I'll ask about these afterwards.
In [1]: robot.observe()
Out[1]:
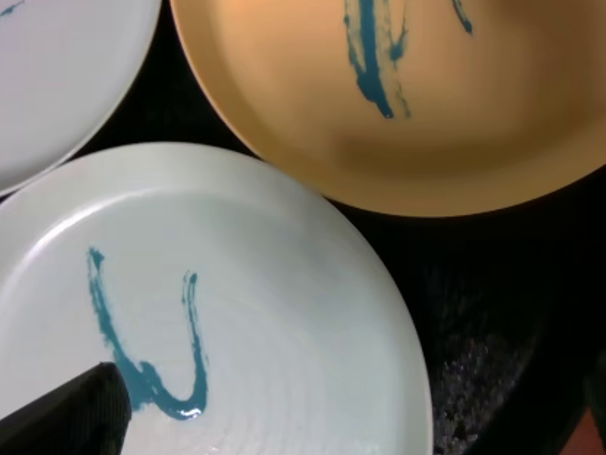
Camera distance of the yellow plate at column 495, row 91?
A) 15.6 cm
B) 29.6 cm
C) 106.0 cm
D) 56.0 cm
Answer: A
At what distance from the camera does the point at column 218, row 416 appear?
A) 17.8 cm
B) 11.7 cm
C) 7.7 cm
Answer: A
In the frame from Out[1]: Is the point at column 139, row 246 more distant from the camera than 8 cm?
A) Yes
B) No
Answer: A
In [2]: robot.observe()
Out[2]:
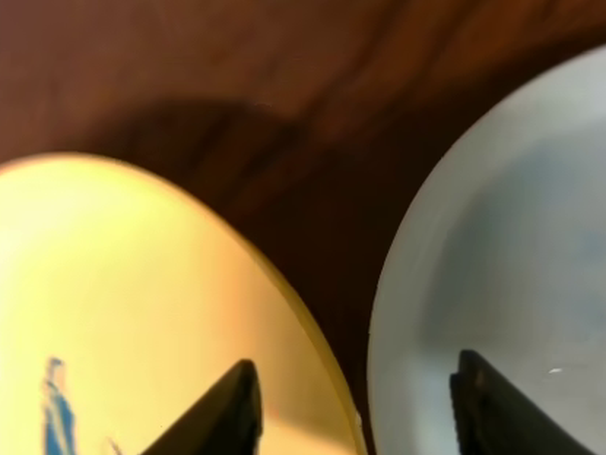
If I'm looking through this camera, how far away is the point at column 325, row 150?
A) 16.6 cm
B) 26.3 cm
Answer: A
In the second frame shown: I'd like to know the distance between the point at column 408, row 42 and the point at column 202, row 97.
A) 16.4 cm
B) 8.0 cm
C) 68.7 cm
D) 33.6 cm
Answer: B
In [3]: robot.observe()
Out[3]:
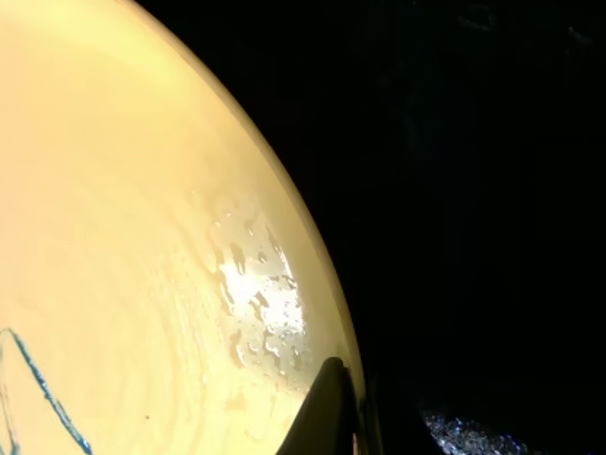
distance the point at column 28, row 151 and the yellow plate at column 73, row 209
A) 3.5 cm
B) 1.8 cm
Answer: B
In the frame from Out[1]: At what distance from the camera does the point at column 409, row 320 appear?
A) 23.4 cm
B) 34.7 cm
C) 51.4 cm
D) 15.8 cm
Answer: D
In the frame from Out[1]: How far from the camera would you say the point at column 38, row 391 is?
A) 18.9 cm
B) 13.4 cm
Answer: A
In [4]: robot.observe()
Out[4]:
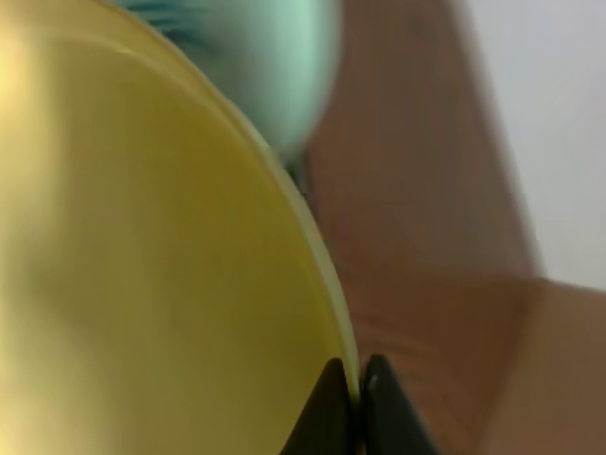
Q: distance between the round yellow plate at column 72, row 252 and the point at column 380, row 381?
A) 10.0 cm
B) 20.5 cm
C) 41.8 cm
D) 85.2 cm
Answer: A
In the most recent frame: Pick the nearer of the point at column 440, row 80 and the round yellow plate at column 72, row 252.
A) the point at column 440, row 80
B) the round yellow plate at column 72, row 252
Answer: B
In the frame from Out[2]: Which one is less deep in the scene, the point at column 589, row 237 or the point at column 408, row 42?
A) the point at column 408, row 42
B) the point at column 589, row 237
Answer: B
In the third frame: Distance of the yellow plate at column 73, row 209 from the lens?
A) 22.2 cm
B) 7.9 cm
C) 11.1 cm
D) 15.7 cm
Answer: C
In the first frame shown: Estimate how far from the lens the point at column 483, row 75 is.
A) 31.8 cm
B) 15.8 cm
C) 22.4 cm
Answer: B
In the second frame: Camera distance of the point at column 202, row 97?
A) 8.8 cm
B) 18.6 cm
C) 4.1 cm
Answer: B
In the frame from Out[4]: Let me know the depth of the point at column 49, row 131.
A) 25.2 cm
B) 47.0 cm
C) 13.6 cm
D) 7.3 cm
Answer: C
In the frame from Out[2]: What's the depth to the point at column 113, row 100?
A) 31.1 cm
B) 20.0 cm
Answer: B
